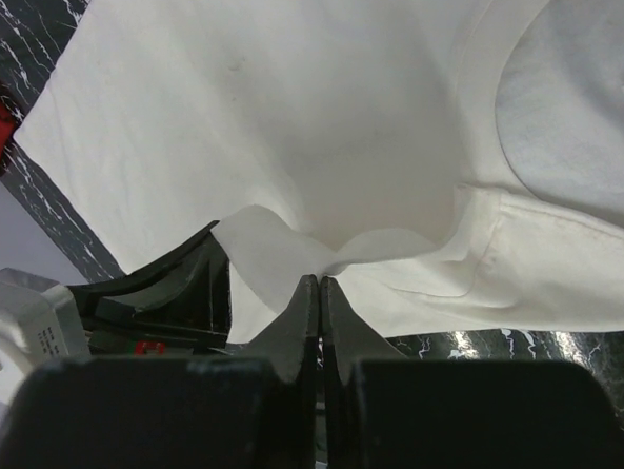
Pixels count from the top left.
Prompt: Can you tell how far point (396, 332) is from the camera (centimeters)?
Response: 35.4 centimeters

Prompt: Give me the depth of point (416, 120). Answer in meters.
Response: 0.245 meters

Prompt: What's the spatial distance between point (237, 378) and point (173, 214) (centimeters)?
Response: 45.3 centimeters

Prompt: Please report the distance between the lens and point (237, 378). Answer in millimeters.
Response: 34 millimeters

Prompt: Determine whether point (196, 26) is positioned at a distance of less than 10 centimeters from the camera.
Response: no

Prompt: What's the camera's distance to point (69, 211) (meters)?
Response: 0.622 meters

